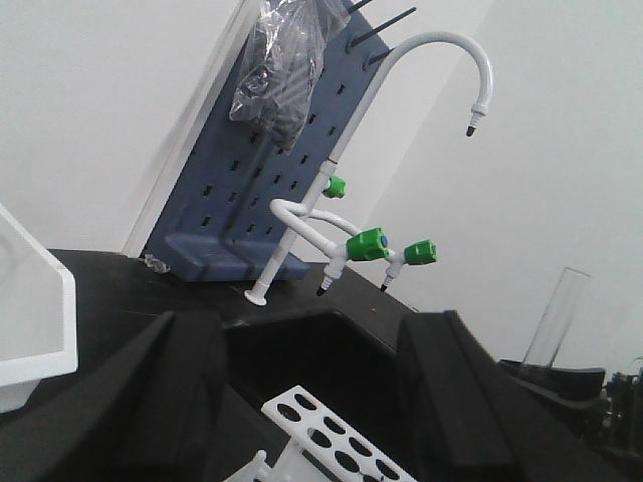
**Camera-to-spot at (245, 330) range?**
The picture puts the spot at (245, 330) at a depth of 77.5 cm.

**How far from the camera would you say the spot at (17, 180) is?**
Seen from the camera, the spot at (17, 180) lies at a depth of 59.5 cm.

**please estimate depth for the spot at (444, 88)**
The range from the camera to the spot at (444, 88) is 143.4 cm.

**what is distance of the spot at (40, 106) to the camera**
The depth of the spot at (40, 106) is 57.2 cm.

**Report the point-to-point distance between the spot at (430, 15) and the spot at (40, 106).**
The real-world distance between the spot at (430, 15) and the spot at (40, 106) is approximately 92.4 cm.

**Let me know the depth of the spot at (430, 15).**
In this image, the depth of the spot at (430, 15) is roughly 117.2 cm.

